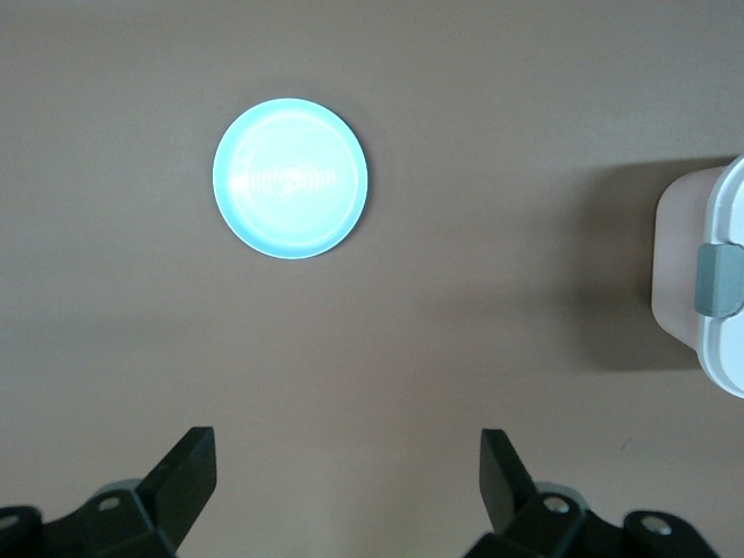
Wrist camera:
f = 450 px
how far in front of the tool tip is the light blue plate seen at (x=291, y=165), along the approach
Reply in plain English.

Estimated 38.9 cm.

Where does the light blue plate seen at (x=291, y=165) sit laterally compared with the fingertips? Reply in plain English.

Something like 9.1 cm to the left.

